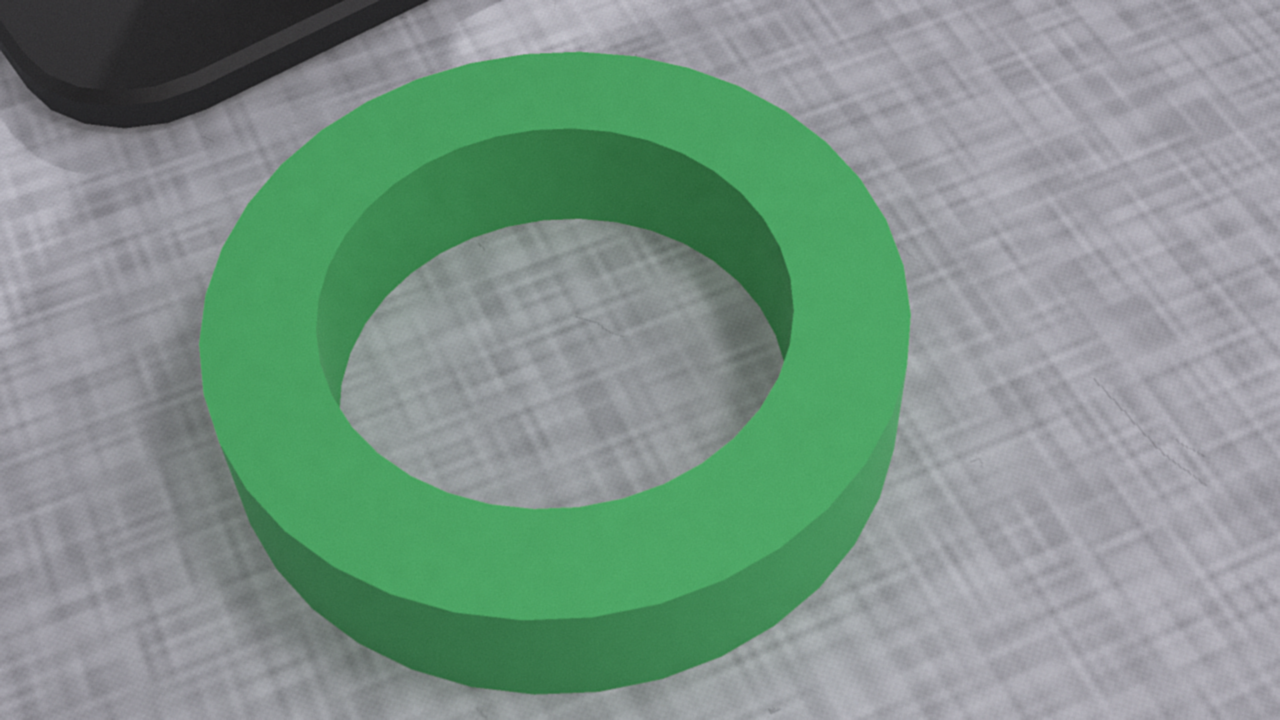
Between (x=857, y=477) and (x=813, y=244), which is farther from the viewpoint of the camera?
(x=813, y=244)

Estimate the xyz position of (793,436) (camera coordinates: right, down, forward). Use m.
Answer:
(0.023, 0.012, 0.282)

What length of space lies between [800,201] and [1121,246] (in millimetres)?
64

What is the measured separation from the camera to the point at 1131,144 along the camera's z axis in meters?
0.347

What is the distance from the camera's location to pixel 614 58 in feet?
1.080

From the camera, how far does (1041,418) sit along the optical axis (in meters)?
0.311

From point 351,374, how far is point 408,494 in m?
0.049

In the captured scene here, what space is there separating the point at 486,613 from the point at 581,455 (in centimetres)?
5.0

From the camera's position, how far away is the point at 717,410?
314 mm

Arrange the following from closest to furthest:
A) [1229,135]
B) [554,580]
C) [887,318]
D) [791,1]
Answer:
[554,580] → [887,318] → [1229,135] → [791,1]

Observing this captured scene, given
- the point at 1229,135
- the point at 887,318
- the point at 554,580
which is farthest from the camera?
the point at 1229,135

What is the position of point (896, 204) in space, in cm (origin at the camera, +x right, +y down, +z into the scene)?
(4.7, -2.8, 33.9)

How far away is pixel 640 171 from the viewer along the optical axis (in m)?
0.325

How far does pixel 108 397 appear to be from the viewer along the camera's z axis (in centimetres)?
31.9

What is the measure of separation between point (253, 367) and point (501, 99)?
0.067 meters

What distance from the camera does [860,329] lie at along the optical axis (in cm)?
29.3

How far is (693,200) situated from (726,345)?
0.085ft

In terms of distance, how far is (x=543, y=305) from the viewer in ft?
1.076

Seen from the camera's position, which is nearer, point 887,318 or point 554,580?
point 554,580

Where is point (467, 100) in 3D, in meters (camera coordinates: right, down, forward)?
(-0.030, -0.045, 0.324)

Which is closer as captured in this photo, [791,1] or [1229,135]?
[1229,135]

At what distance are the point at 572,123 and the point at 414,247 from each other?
0.118 feet

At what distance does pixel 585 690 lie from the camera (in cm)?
28.4
